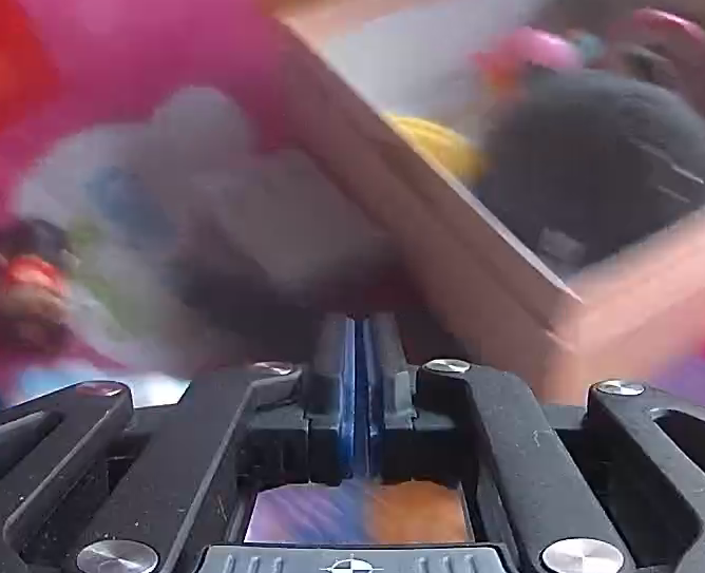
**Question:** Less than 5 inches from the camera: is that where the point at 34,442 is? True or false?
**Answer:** True.

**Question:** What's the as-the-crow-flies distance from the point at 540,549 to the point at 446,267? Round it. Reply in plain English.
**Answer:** Estimated: 8 inches.

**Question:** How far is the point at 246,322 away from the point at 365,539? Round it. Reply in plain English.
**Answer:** Somewhere around 4 inches.

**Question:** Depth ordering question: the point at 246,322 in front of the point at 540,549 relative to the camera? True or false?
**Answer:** False.

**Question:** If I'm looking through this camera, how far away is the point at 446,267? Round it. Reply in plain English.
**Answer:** Roughly 10 inches from the viewpoint.

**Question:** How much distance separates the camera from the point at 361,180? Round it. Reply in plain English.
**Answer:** About 12 inches from the camera.

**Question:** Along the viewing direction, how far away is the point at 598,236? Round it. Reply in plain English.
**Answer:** It's about 10 inches away.

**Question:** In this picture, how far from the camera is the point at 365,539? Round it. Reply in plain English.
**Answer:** It's 9 inches away.

